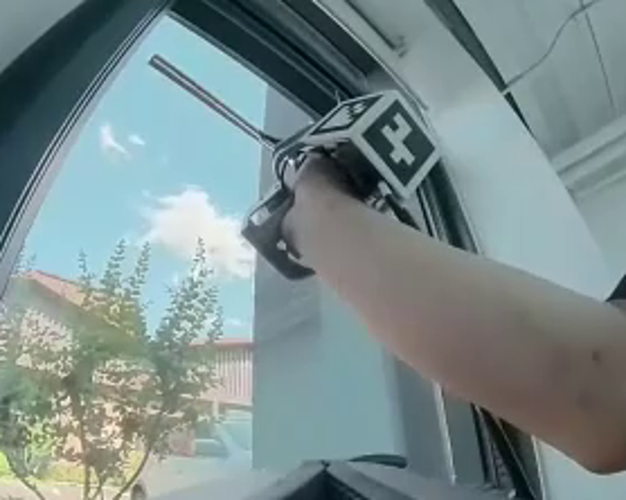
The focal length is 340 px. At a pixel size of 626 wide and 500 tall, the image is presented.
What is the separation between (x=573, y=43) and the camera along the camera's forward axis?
4.849 feet

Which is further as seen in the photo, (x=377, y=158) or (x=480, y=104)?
(x=480, y=104)

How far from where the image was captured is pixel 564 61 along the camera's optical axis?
1.567 metres

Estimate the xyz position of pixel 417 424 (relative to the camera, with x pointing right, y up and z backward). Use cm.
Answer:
(20.1, -33.0, -57.5)

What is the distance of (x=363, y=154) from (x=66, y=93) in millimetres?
226

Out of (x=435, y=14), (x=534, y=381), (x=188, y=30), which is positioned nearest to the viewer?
(x=534, y=381)

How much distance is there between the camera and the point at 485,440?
474mm

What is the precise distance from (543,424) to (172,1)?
0.700 metres

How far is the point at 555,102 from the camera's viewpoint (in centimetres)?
176.5

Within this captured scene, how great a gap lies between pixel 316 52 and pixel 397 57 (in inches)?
31.03

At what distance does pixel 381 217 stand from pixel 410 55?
126.1 cm

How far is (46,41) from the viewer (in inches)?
7.86

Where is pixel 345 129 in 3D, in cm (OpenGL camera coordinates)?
(2.3, 8.8, -24.2)

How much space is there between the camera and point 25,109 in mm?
183

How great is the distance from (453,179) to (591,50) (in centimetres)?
167.8

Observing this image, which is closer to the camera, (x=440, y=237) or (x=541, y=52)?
(x=440, y=237)

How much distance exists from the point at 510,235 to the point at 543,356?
61.2 centimetres

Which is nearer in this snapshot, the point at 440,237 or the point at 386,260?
the point at 386,260

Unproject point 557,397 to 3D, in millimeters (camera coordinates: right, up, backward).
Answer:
(126, -72, -140)

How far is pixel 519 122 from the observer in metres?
0.753

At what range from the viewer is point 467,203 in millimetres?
785

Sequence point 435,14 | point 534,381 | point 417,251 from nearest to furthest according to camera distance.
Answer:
point 534,381
point 417,251
point 435,14

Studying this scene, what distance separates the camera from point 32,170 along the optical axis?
0.175m
